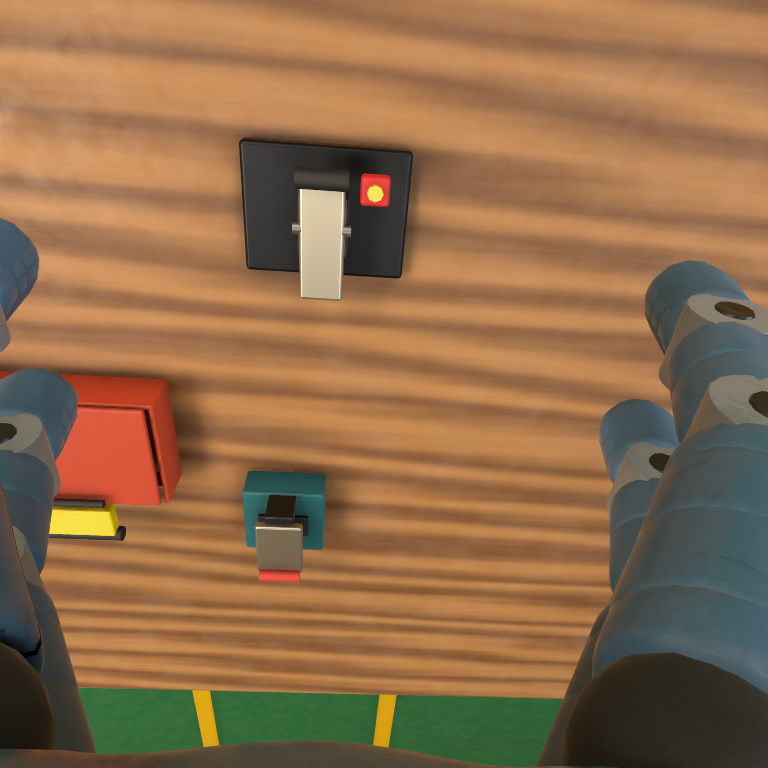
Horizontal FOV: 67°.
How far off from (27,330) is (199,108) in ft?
0.922

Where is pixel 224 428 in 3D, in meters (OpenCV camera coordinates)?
(-0.175, 0.049, 0.628)

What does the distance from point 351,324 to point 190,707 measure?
8.055 ft

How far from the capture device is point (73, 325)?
1.826 feet

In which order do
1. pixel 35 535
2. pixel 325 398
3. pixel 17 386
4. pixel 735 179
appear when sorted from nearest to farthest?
1. pixel 35 535
2. pixel 17 386
3. pixel 735 179
4. pixel 325 398

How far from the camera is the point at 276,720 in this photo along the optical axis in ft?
8.129

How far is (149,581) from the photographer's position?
30.19 inches

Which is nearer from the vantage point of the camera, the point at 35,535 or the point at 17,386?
the point at 35,535

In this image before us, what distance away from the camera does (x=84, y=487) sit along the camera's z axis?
593 millimetres

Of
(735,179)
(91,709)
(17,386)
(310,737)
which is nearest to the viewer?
(17,386)

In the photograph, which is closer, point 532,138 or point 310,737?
point 532,138

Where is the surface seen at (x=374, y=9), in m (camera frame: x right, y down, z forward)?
(-0.007, -0.274, 0.420)

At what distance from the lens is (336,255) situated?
18.17 inches

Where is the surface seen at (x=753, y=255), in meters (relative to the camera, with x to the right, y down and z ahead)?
(0.340, -0.118, 0.528)

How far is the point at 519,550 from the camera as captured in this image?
745 mm

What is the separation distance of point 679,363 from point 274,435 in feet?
1.858

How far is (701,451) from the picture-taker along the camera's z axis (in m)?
0.071

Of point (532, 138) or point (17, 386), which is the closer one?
point (17, 386)

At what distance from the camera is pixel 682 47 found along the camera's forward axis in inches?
17.17

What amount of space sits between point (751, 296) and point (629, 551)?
0.552 metres

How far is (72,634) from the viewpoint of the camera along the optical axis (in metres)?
0.828

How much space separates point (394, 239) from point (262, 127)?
139mm

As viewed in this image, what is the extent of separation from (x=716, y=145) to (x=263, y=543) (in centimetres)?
56.5
